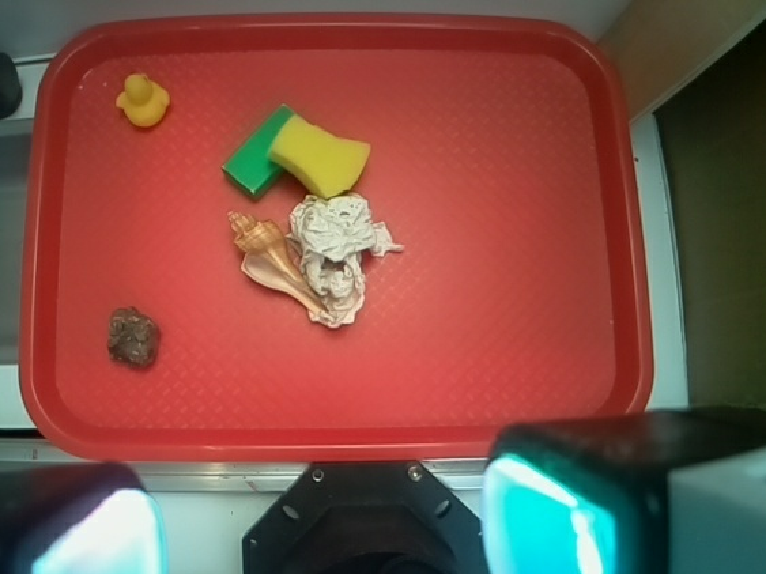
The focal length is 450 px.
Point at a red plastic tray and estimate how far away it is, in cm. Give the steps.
Position in the image: (486, 367)
Edges: (25, 244), (641, 230)
Size in pixels = √((641 − 25)² + (244 − 230)²) = 616 px
Physical size ≈ 40.5 cm
Depth = focal length × physical size / size in pixels = 450 × 40.5 / 616 = 29.6 cm
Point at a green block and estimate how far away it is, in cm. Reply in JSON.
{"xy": [252, 154], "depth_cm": 29.1}
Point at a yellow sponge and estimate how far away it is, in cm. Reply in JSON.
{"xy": [319, 154], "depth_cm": 27.3}
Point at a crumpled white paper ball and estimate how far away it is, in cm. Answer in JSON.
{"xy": [340, 237], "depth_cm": 26.3}
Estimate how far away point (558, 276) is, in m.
0.295
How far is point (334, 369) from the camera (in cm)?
28.9
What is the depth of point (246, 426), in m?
0.286
